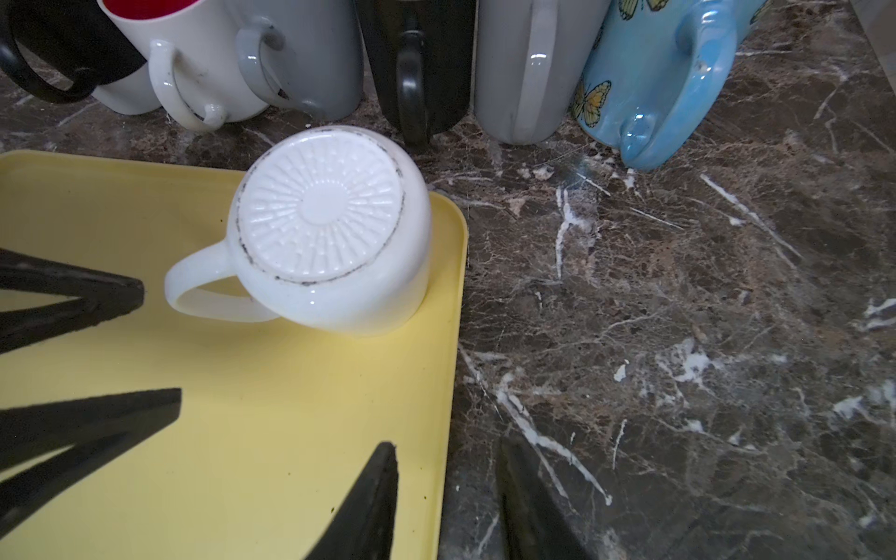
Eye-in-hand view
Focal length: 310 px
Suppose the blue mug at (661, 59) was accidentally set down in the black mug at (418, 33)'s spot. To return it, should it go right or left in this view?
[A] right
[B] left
A
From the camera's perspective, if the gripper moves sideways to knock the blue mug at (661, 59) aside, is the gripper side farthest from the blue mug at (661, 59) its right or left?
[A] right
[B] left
B
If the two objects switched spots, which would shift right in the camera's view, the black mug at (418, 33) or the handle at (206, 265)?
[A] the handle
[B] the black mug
A
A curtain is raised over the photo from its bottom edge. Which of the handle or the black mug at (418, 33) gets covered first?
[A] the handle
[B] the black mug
A
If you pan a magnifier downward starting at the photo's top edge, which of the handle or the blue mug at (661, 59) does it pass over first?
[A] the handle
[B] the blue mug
B
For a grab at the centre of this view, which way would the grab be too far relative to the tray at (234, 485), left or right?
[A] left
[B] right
B
